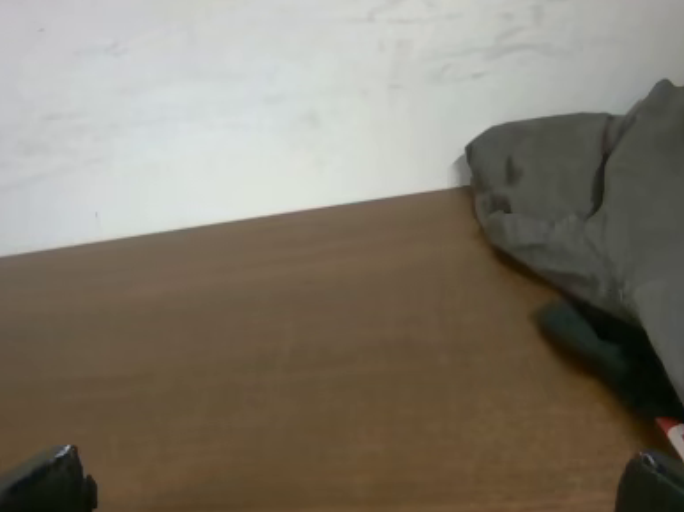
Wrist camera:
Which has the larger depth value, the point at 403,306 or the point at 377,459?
the point at 403,306
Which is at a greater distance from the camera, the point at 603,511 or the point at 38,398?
the point at 38,398
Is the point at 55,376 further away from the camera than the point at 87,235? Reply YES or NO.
NO
